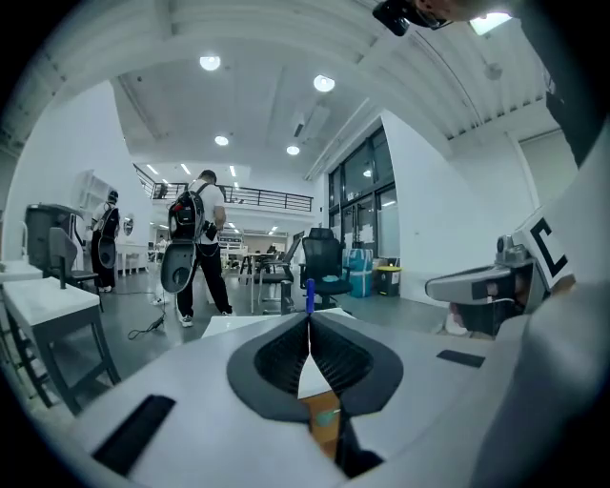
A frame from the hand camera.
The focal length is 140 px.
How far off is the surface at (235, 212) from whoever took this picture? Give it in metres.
5.383 m.
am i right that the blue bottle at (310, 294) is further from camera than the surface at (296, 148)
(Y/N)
N.
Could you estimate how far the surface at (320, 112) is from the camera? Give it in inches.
137.3 in.
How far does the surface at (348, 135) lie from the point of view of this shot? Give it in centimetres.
398.5 cm.
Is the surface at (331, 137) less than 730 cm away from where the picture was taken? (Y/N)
Y.
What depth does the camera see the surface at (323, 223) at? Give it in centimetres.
577.7 cm.
